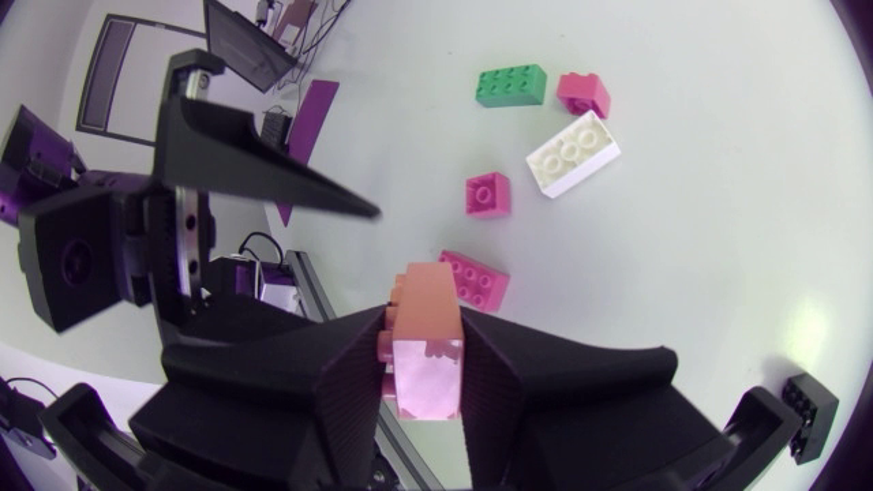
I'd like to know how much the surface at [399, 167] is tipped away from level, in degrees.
0 degrees
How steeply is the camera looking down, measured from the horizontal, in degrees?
44 degrees
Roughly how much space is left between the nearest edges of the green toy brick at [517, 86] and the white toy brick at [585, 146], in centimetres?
5cm
